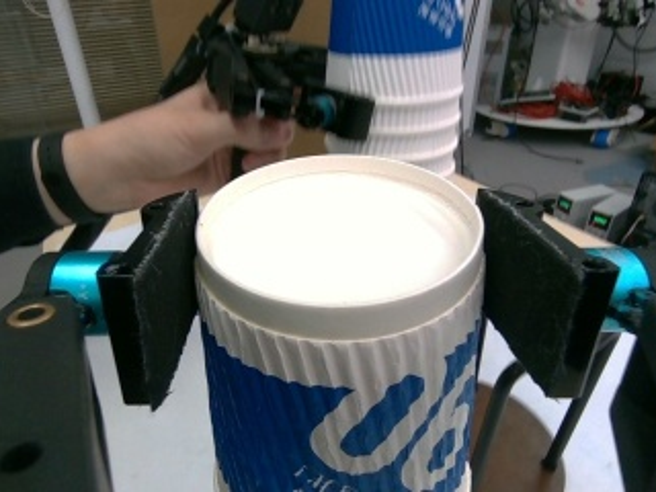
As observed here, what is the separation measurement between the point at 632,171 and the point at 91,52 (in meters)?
2.69

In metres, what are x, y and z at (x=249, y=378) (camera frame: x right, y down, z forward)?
(-0.015, 0.024, 0.082)

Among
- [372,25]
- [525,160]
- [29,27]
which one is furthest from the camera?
[525,160]

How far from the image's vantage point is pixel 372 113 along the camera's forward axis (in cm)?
23.0

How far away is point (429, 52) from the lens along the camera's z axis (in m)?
0.23

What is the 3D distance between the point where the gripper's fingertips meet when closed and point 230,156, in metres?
0.23

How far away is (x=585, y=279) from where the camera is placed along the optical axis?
7.1 cm

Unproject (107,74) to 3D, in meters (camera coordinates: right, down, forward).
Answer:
(-1.079, -0.838, 2.105)

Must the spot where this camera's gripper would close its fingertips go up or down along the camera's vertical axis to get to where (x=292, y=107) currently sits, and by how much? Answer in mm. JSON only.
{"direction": "up", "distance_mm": 78}

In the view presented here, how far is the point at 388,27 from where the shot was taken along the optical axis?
218 millimetres

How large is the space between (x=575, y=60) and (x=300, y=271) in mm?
3278

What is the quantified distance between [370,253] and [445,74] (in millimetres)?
184

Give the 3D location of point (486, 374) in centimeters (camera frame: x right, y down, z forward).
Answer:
(11.8, 9.6, 34.1)

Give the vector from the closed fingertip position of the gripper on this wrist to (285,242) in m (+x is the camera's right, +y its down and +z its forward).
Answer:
(-0.010, -0.007, -0.023)

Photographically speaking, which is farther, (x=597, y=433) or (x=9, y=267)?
(x=9, y=267)

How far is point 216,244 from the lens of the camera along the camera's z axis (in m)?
0.09

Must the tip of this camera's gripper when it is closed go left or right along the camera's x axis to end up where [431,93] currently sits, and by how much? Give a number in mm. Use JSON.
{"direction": "right", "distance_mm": 52}

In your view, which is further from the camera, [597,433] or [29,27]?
[29,27]

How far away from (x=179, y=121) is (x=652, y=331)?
25.7cm

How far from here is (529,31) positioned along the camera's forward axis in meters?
2.86

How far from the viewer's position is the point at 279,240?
90mm

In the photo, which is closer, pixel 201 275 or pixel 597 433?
pixel 201 275

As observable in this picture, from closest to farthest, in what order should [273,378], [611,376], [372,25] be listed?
[273,378], [372,25], [611,376]

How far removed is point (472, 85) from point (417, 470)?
8.401 ft

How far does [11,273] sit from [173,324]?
186.2cm

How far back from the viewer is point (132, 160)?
0.899ft

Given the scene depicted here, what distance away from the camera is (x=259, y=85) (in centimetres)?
23.3
